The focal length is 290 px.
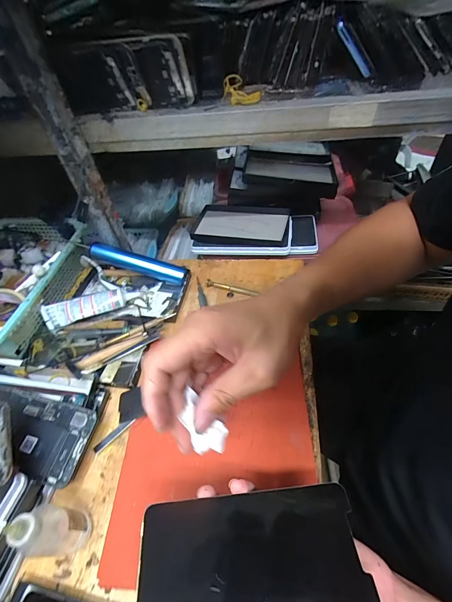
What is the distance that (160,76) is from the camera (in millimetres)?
330

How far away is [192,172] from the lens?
2.630 ft

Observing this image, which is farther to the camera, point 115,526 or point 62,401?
point 62,401

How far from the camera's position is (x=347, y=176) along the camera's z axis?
63.6 centimetres

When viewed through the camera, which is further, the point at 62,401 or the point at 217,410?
the point at 62,401

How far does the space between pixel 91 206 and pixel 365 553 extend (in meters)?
0.479

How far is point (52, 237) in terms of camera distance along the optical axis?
1.723 feet

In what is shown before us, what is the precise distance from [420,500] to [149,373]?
32.3 cm

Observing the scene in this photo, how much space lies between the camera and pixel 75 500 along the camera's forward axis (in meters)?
0.303

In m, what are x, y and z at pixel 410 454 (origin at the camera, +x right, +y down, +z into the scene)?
(0.200, 0.166, 0.319)

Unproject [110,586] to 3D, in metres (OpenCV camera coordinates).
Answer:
(-0.101, 0.249, 0.256)

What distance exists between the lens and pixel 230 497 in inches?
8.84

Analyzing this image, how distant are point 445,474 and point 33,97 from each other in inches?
22.27

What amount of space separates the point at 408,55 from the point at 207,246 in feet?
1.172

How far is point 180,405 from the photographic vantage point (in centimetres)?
21.0

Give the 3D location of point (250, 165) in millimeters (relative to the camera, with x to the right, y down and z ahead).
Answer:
(49, -269, 586)

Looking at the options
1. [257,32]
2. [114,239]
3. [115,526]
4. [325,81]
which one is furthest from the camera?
[114,239]

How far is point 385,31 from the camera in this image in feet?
1.010

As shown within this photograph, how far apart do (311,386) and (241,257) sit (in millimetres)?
262

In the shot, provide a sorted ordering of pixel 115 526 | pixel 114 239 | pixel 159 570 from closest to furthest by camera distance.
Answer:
pixel 159 570
pixel 115 526
pixel 114 239

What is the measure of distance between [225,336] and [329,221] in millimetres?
489

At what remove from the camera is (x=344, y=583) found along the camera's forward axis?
0.187 metres

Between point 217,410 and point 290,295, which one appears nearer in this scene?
point 217,410
